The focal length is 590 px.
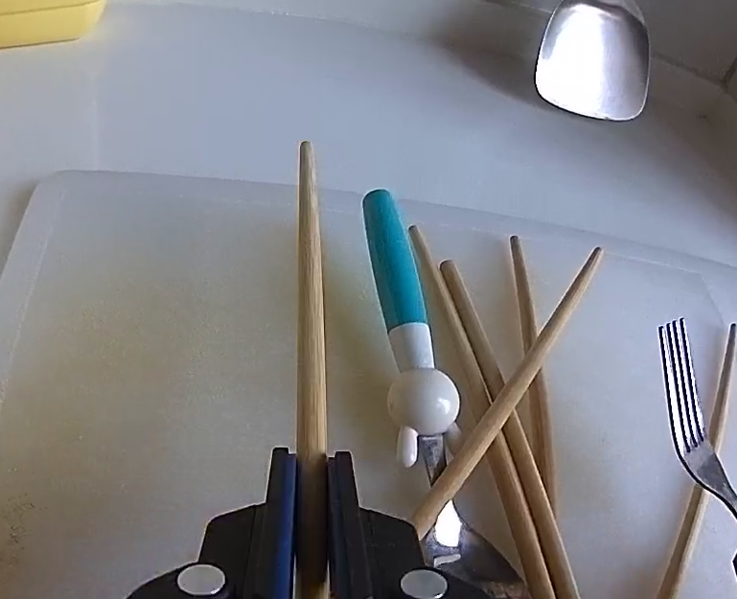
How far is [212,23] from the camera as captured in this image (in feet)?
1.12

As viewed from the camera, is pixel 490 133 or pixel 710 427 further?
pixel 490 133

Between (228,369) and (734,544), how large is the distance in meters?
0.21

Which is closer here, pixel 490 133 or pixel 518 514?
pixel 518 514

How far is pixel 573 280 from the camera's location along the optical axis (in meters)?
0.26

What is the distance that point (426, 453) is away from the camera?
6.98 inches

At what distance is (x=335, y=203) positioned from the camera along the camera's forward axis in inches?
9.63

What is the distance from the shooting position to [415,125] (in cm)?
31.9

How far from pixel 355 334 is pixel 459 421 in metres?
0.05

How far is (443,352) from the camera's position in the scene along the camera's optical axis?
0.21 meters

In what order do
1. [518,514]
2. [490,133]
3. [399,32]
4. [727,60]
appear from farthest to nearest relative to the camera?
[727,60] → [399,32] → [490,133] → [518,514]

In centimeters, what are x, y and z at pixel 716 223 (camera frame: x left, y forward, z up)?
(-25.0, 36.7, 5.5)

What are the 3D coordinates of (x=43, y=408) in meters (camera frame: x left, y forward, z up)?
(0.097, 0.156, -0.033)

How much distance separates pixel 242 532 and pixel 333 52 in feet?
1.08

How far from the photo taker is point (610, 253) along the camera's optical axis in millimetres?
280

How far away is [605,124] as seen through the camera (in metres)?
0.40

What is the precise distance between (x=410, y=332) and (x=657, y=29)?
0.43 meters

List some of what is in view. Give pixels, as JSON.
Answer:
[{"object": "chopstick", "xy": [309, 303]}]
